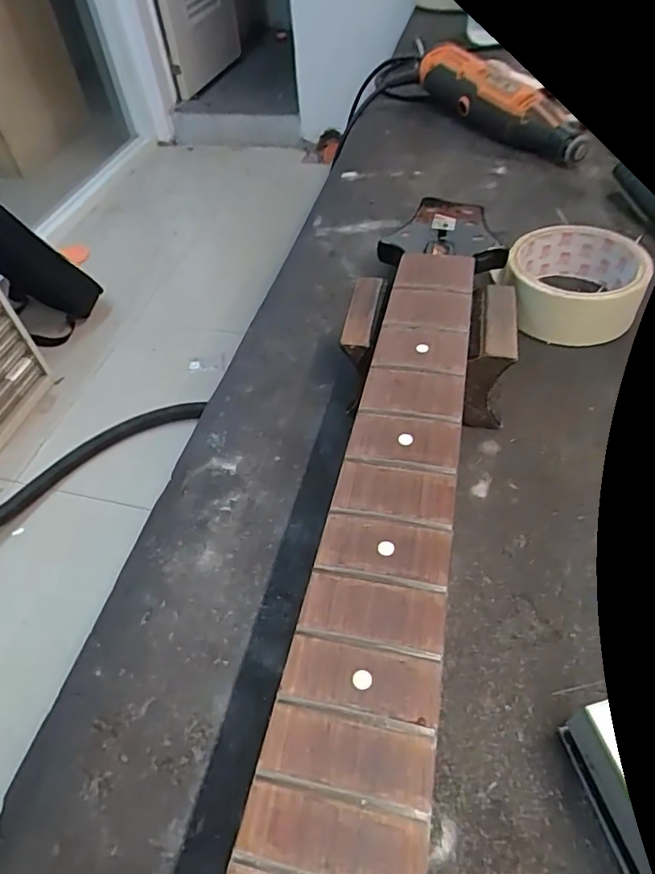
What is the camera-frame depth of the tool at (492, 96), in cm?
60.8
